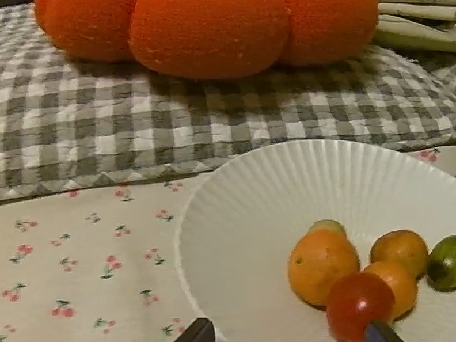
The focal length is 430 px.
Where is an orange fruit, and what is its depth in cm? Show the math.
Pixel: (323, 257)
Edge pixels: (294, 292), (345, 237)
Size in pixels = √((345 − 294)² + (292 − 237)²) = 75 px
Physical size ≈ 4.1 cm
Depth = focal length × physical size / size in pixels = 430 × 4.1 / 75 = 23.5 cm
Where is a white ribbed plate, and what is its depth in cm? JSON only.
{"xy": [243, 223], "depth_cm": 26.5}
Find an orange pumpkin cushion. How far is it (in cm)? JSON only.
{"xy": [201, 7], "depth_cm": 28.5}
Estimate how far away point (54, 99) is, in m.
0.30
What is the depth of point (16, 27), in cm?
47.7
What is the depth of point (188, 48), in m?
0.29
